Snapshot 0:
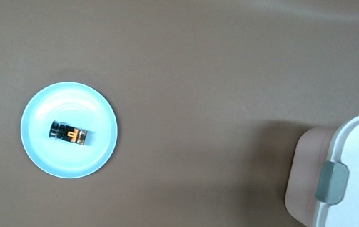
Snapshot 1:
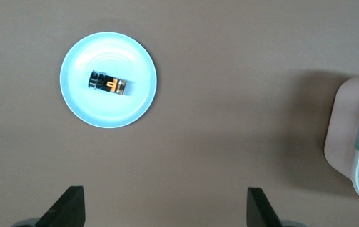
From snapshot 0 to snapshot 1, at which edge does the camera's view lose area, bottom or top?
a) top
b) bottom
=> a
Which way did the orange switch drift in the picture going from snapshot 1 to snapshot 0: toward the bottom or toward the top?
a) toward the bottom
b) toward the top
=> a
